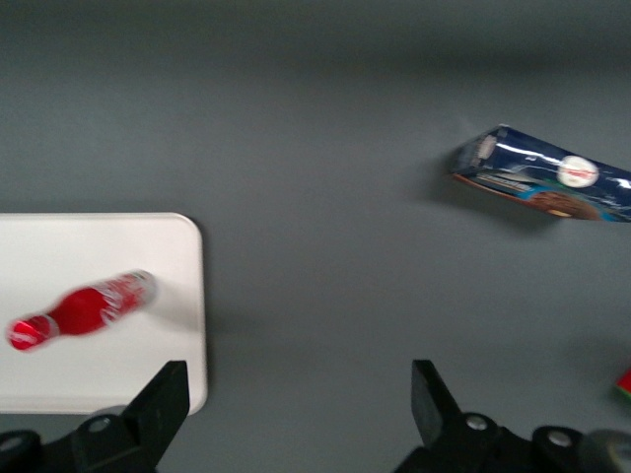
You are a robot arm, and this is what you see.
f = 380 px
Measured only along the gripper's pointing direction, how far away from the fingertips is the bottle near column 91, row 307 (centimetres)? Roughly is fine. Answer in a sentence. -> The remaining forward travel before the fingers are even with the bottle near column 91, row 307 is 22cm.
How far left or right should I steer the arm to line up with the bottle near column 91, row 307 (centimetres)? Roughly is fine. Answer in a sentence. -> The sideways correction needed to align the end effector with the bottle near column 91, row 307 is 22cm left.
